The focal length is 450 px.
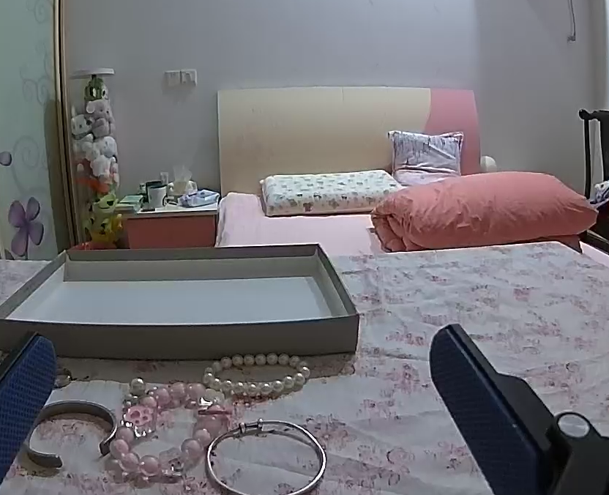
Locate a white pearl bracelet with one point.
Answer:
(255,375)

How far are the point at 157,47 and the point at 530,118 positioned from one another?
89.77 inches

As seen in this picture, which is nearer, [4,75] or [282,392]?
[282,392]

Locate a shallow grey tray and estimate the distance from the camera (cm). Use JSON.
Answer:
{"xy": [171, 337], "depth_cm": 35.0}

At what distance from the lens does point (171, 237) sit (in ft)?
6.92

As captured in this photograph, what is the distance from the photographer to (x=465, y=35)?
2.35m

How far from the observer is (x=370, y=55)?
7.603ft

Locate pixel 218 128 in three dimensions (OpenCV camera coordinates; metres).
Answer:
(-0.443, -0.619, 2.271)

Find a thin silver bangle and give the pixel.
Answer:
(266, 463)

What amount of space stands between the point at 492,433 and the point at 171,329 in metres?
0.30

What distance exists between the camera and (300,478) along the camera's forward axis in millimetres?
239

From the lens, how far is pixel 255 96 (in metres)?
2.26

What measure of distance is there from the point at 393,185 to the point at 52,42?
195.2 centimetres

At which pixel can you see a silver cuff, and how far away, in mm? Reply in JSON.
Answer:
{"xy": [69, 430], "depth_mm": 259}

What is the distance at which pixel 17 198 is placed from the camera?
1.69 m

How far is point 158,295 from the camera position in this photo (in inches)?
19.20

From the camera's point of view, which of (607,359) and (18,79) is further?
(18,79)

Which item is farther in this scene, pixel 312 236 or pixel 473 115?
pixel 473 115

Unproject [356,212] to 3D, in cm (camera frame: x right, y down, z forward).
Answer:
(23.5, -15.3, 201.8)

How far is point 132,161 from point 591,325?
2.34 m

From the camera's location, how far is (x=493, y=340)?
385 mm

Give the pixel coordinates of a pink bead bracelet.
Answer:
(163,433)
